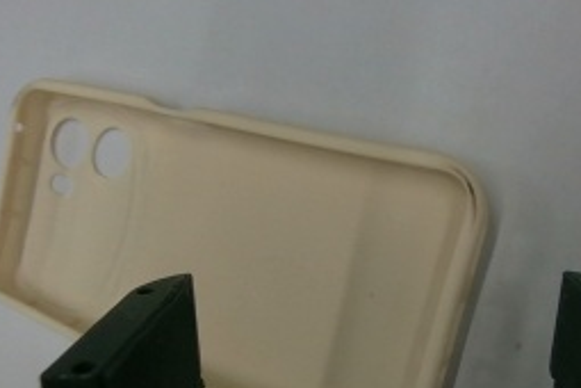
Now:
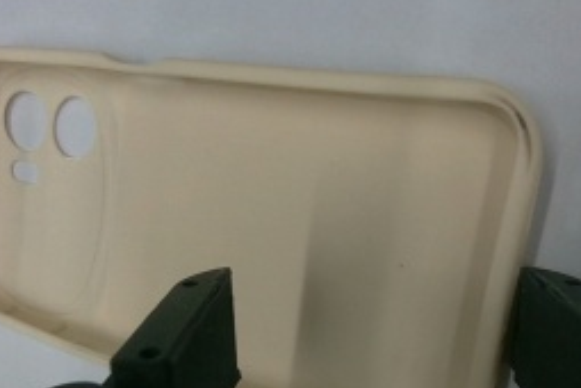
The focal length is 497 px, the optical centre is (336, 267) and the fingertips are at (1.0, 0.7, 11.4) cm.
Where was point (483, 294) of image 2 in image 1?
[431, 324]
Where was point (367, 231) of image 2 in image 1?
[343, 264]
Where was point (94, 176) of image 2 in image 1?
[122, 195]
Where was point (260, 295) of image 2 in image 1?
[250, 308]
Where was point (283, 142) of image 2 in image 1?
[283, 184]
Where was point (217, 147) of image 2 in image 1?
[229, 182]
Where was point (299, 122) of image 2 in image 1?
[298, 169]
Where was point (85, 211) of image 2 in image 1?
[110, 223]
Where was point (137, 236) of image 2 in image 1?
[153, 249]
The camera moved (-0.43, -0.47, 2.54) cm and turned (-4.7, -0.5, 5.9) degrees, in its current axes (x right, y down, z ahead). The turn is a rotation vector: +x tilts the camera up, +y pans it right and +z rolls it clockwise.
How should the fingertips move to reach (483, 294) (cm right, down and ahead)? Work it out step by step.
Same point in image 1: (431, 324)
Lens distortion: small
Corrected for the turn = (431, 324) rotated by (4.7, 0.5, -5.9) degrees = (438, 273)
Parallax in x = 438 − 483 = -45 px
Pixels from centre = 438 − 336 = 102 px
Depth = (focal length × move right − pixels from centre × move ahead) ÷ parallax = (497 × (-0.43) − 102 × 2.54) ÷ (-45) = (-213.71 − 259.08) ÷ (-45) = -472.79 ÷ (-45) = 10.5 cm
Right of the camera = (x − centre x) × depth ÷ focal length = (483 − 336) × 10.5 ÷ 497 = 3.1 cm
Down from the camera = (y − centre y) × depth ÷ focal length = (294 − 267) × 10.5 ÷ 497 = 0.6 cm
From the fingertips = (right, down, depth) − fingertips = (3.1, 0.6, 10.5) − (1.0, 0.7, 11.4) = (2.1, -0.1, -0.9) cm
If I closed now, would that point be between the fingertips? maybe
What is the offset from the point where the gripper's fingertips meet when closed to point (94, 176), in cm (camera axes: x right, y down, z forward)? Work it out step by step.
Same point in image 1: (122, 195)
Lens distortion: small
Corrected for the turn = (122, 195) rotated by (4.7, 0.5, -5.9) degrees = (116, 176)
Parallax in x = 116 − 94 = 22 px
Pixels from centre = 116 − 336 = -220 px
Depth = (focal length × move right − pixels from centre × move ahead) ÷ parallax = (497 × (-0.43) − (-220) × 2.54) ÷ 22 = (-213.71 − (-558.8)) ÷ 22 = 345.09 ÷ 22 = 15.7 cm
Right of the camera = (x − centre x) × depth ÷ focal length = (94 − 336) × 15.7 ÷ 497 = -7.6 cm
Down from the camera = (y − centre y) × depth ÷ focal length = (176 − 267) × 15.7 ÷ 497 = -2.9 cm
From the fingertips = (right, down, depth) − fingertips = (-7.6, -2.9, 15.7) − (1.0, 0.7, 11.4) = (-8.6, -3.6, 4.3) cm
If I closed now, would that point be between the fingertips? no
